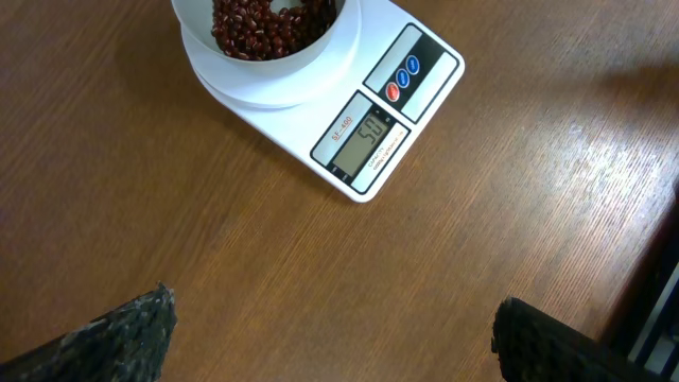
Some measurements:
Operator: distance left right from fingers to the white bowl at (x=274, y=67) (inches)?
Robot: Close to 1.8in to the left.
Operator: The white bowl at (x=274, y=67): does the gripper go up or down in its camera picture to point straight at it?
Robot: Camera frame says up.
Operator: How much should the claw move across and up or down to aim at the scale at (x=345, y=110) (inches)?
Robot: It needs 0.2in to the right and 0.3in up.
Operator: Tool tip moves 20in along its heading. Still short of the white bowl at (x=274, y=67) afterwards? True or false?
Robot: False
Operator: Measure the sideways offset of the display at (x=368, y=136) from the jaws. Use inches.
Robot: Estimate: 0.9in to the right.
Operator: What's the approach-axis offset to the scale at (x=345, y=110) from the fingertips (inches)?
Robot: Estimated 8.3in.
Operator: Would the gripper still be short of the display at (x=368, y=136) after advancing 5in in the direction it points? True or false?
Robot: True
